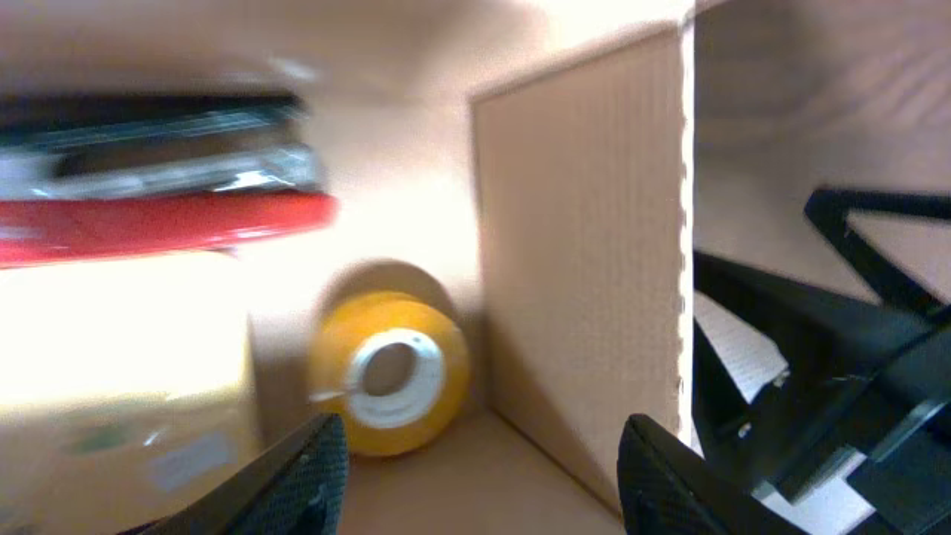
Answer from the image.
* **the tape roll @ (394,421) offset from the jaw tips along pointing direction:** 6 cm.
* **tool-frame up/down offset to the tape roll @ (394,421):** 6 cm down.
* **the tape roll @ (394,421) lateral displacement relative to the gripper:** 3 cm left.
